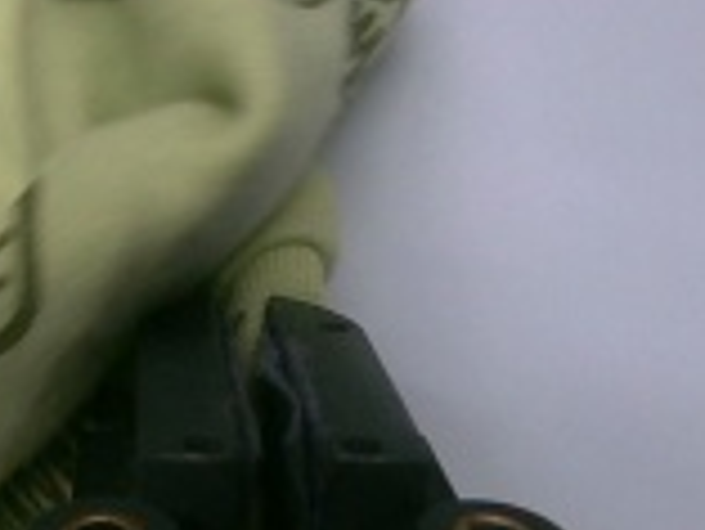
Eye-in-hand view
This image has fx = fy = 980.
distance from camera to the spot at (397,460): 77 millimetres.
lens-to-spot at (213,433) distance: 79 millimetres.
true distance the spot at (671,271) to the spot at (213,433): 83 millimetres.
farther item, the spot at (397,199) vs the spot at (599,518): The spot at (397,199).
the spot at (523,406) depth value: 127 millimetres.
